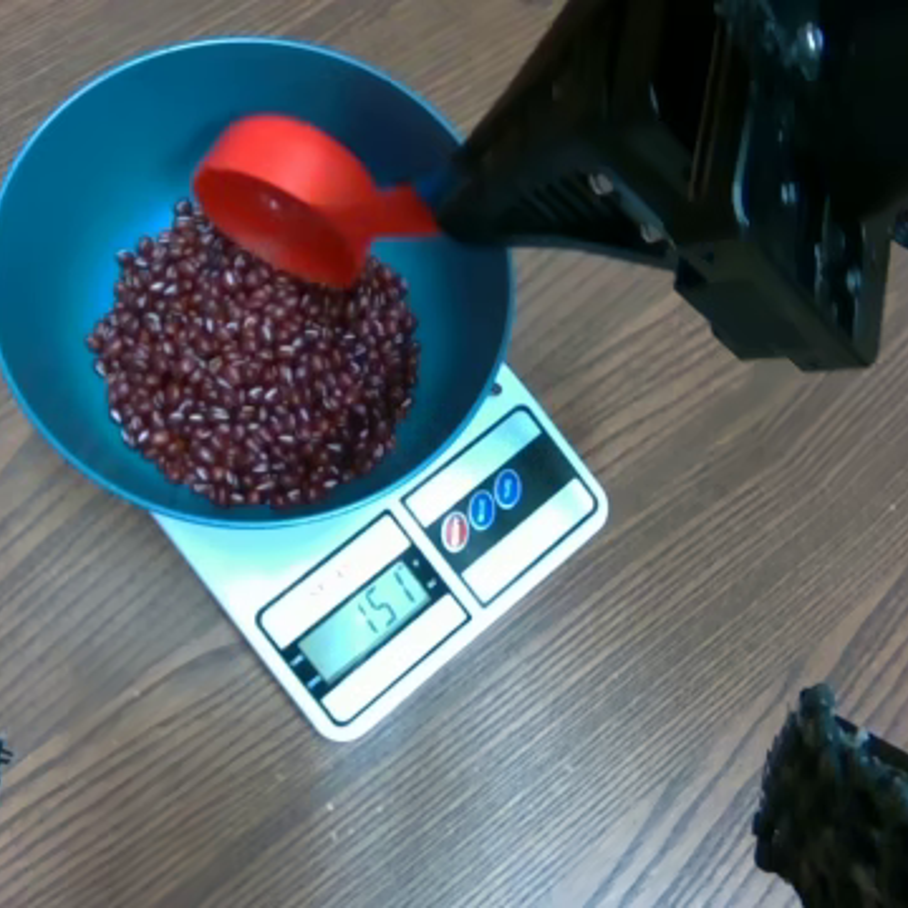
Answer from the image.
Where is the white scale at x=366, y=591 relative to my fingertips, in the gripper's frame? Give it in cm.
1.0 cm left / 11.7 cm down / 19.6 cm forward

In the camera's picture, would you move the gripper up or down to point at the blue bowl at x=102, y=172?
up

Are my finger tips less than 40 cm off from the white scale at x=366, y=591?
yes

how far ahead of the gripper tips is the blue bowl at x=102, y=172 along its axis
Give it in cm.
approx. 23.4 cm

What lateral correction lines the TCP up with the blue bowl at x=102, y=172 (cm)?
10.4 cm left

